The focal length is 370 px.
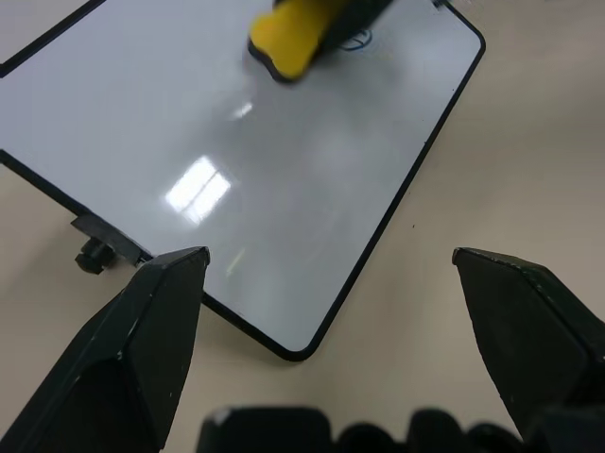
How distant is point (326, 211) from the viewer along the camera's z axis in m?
0.200

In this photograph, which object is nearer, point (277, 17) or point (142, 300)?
point (142, 300)

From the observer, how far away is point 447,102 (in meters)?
0.260

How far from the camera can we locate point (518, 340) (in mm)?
75

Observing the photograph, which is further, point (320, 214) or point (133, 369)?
point (320, 214)

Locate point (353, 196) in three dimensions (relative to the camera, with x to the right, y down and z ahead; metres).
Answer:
(0.028, -0.017, 0.210)

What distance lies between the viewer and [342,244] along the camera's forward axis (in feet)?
0.658

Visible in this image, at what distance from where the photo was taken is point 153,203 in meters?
0.166

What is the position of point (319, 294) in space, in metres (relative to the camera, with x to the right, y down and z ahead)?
(0.009, 0.034, 0.189)

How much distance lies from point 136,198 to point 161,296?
10.7cm

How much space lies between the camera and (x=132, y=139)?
167 mm

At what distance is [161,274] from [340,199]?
0.142 meters

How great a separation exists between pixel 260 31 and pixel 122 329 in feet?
0.580

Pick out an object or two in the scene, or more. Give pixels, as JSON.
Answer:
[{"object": "eraser", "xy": [289, 42]}]

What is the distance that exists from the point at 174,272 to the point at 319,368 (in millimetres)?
125

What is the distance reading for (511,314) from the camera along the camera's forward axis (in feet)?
0.253

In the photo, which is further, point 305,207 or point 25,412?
point 305,207

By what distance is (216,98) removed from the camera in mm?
186
